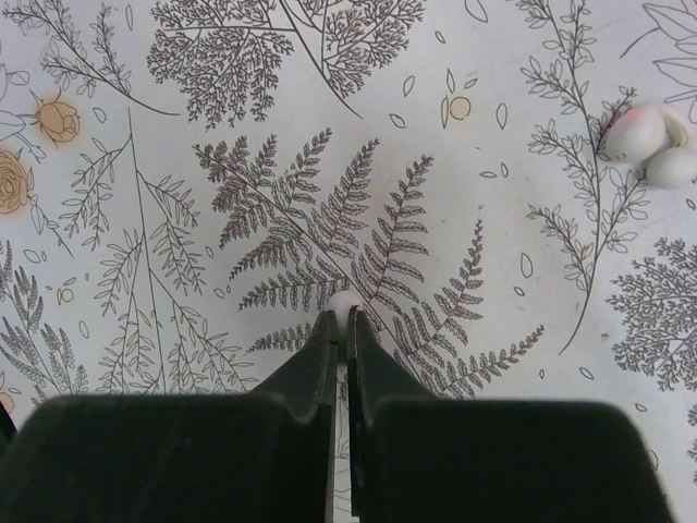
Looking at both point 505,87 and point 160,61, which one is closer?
point 505,87

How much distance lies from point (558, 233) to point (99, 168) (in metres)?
0.179

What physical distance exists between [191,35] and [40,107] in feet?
0.242

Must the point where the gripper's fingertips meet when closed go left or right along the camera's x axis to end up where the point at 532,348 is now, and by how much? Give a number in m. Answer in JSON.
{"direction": "right", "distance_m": 0.067}

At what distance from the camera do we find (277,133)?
159 mm

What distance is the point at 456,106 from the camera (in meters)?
0.146

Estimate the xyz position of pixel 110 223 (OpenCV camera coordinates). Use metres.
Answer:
(-0.099, -0.018, 0.177)

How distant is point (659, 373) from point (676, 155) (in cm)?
7.2

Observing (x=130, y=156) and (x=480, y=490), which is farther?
(x=130, y=156)

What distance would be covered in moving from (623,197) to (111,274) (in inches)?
7.76

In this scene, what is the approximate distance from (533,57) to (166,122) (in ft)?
0.444

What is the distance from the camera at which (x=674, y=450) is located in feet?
0.483

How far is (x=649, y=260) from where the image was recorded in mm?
141

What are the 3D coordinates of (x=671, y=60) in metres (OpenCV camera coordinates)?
(0.100, -0.064, 0.132)

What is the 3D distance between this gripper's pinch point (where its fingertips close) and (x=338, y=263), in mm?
24

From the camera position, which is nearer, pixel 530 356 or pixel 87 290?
pixel 530 356

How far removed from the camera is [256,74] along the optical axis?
6.19 inches

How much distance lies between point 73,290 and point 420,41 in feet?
0.570

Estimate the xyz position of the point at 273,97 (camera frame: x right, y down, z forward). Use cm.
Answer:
(-2.8, -6.2, 15.7)

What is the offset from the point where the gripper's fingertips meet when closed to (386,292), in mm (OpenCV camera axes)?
(15, -9, 10)

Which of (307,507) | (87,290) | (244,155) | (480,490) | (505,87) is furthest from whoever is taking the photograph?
(87,290)

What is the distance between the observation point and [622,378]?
14.7 centimetres

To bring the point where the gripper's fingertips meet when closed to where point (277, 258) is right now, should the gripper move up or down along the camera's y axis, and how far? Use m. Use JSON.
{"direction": "up", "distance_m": 0.022}

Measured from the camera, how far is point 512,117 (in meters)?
0.143

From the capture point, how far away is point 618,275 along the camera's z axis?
0.143m

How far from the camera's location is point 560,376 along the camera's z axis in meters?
0.151

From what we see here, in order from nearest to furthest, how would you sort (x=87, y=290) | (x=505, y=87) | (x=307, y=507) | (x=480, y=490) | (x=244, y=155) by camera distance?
(x=480, y=490) → (x=307, y=507) → (x=505, y=87) → (x=244, y=155) → (x=87, y=290)
